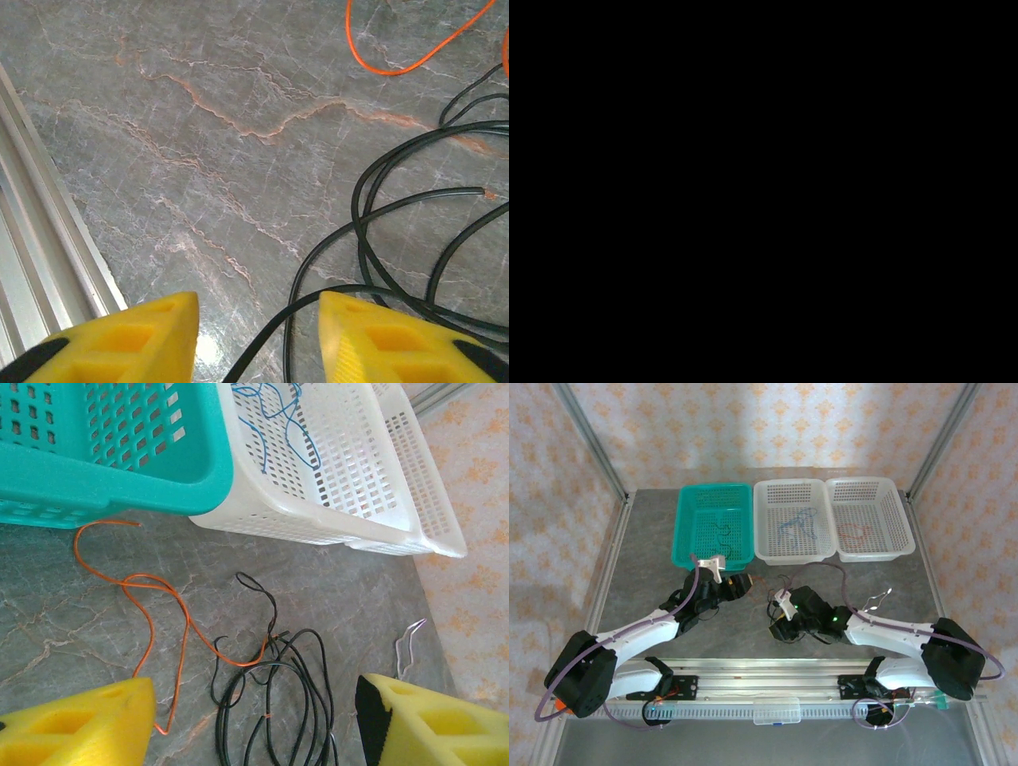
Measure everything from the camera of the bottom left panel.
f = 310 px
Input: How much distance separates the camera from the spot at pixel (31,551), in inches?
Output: 6.8 in
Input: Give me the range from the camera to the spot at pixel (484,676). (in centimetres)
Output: 60.7 cm
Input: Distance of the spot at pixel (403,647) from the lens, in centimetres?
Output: 47.4 cm
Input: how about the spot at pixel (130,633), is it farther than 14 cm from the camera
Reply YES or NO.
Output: YES
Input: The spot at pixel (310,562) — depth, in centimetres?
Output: 36.9 cm
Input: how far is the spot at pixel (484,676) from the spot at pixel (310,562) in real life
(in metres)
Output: 0.501 m
